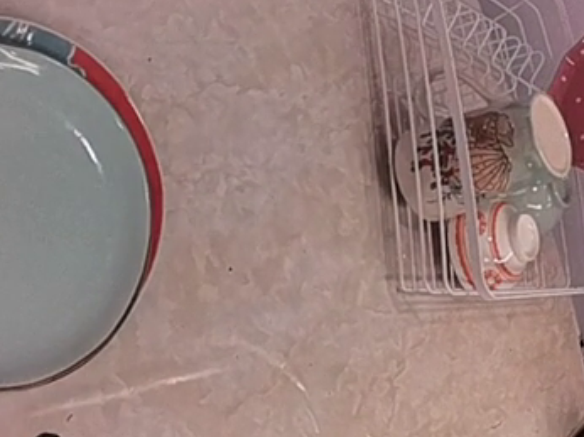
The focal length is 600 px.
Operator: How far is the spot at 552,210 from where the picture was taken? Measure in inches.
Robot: Approx. 24.6 inches
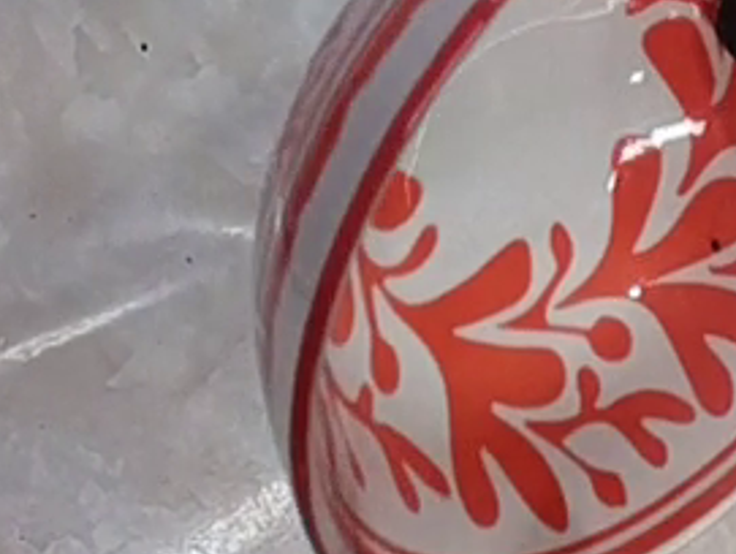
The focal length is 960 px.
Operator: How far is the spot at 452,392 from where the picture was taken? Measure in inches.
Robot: Approx. 5.7 inches
